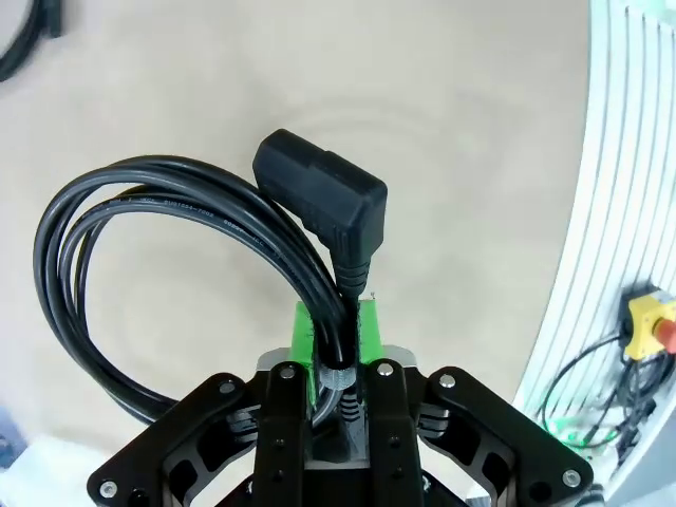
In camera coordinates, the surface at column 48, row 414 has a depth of thirty-three centimetres.
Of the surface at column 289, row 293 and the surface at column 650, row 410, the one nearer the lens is the surface at column 289, row 293.
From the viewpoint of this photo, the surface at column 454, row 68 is nineteen centimetres away.
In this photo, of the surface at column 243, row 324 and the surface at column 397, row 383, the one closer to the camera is the surface at column 397, row 383.
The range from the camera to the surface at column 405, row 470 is eight centimetres.
